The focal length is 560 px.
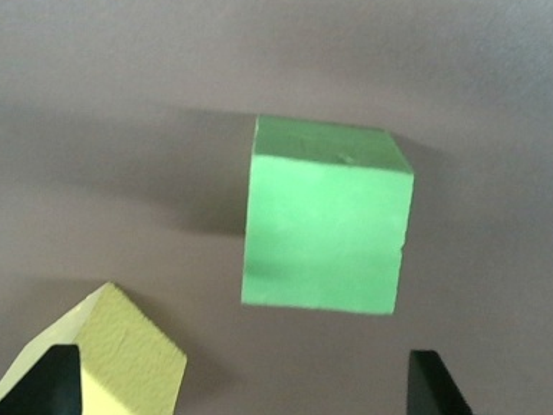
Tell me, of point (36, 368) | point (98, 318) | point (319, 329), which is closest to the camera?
point (36, 368)

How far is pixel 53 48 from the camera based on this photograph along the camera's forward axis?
241 mm

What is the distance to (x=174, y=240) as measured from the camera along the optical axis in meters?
0.277

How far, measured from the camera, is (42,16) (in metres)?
0.236

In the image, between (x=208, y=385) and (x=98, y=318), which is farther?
(x=208, y=385)

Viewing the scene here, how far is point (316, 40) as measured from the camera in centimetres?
24.0

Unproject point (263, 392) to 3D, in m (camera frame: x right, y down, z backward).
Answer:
(-0.007, 0.101, -0.312)

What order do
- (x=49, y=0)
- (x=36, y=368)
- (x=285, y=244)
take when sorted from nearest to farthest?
(x=36, y=368)
(x=285, y=244)
(x=49, y=0)

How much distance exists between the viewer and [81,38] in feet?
0.785

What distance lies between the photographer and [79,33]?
0.239 m

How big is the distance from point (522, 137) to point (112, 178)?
0.194 meters

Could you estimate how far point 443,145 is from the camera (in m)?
0.259

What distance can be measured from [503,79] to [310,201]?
4.48 inches

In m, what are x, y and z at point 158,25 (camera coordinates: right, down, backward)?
(-0.051, -0.079, -0.237)

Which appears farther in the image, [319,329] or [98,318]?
[319,329]

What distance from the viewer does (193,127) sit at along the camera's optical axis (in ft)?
0.836

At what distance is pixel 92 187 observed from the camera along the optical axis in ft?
0.873

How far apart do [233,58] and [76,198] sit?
0.102 metres

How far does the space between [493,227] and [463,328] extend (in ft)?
0.192

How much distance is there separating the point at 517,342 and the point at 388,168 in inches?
6.15

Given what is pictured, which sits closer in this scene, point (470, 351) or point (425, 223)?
point (425, 223)

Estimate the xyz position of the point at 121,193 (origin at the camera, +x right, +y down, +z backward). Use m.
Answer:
(-0.074, -0.007, -0.267)

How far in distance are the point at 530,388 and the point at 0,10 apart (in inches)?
12.89
